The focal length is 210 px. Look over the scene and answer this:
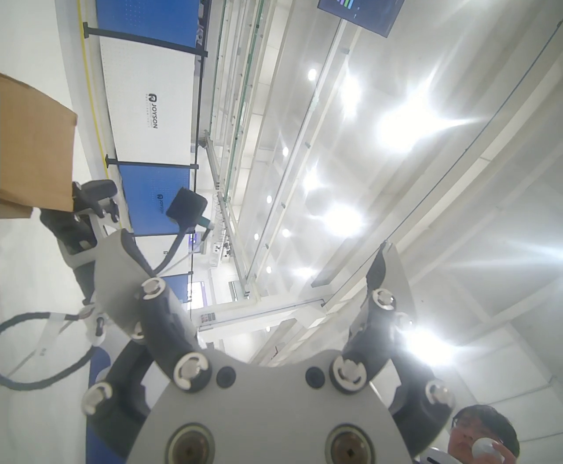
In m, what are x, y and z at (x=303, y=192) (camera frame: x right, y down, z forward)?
(0.847, -1.096, 5.924)

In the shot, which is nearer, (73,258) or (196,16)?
(73,258)

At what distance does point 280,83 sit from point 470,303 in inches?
262.84

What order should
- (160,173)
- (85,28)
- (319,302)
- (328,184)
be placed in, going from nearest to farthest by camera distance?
1. (85,28)
2. (160,173)
3. (328,184)
4. (319,302)

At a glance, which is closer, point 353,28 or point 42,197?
point 42,197

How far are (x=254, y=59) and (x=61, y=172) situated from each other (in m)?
7.572

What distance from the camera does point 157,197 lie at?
3319 millimetres

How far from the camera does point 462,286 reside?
3.720 m

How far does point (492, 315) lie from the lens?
327.6cm

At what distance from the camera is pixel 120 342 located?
51.2 centimetres

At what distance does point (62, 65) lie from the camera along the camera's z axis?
1.101ft

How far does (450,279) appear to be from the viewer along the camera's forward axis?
394.8cm

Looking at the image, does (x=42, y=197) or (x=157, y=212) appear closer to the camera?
(x=42, y=197)

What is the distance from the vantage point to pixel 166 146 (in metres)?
2.822

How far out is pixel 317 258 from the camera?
21.782 ft

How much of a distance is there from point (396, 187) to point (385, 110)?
1.639 metres

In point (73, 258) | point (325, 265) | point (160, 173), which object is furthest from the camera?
point (325, 265)

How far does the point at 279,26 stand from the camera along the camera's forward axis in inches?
208.21

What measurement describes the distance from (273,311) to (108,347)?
7.181 m

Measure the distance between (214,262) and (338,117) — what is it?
20.593 ft

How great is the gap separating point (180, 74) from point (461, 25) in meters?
3.738

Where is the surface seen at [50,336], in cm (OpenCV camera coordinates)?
(-34.2, 16.1, 29.5)

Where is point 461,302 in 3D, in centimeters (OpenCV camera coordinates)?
(350.7, 131.5, 373.9)
